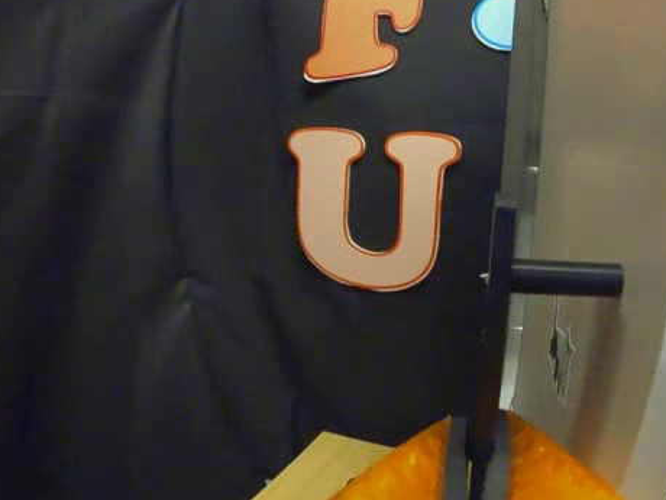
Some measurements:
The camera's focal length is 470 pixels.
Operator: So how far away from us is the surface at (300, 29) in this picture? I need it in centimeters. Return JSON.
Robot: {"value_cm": 78}
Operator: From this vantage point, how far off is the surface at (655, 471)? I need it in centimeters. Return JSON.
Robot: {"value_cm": 9}
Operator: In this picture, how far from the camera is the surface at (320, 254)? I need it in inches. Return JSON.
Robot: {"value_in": 34}
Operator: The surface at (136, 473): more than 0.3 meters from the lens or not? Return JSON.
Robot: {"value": true}
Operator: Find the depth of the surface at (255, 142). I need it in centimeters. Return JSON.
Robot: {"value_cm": 86}
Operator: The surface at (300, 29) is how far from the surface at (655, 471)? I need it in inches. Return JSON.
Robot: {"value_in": 35}
